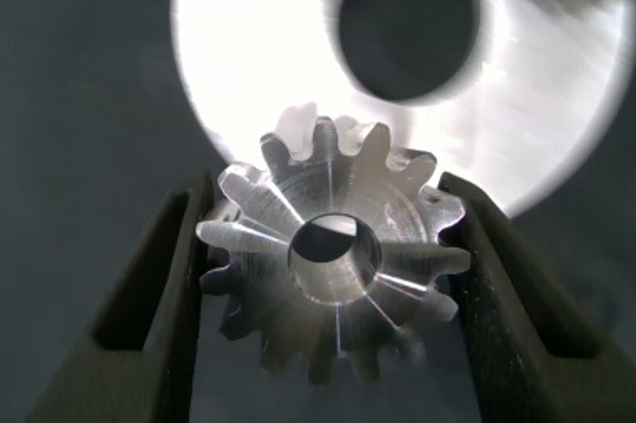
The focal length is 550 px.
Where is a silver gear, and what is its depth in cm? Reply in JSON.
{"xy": [335, 308], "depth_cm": 9.7}
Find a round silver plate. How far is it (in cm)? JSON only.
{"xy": [509, 124], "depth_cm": 17.1}
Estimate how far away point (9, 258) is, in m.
0.184
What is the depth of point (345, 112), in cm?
17.0
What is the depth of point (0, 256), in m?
0.184
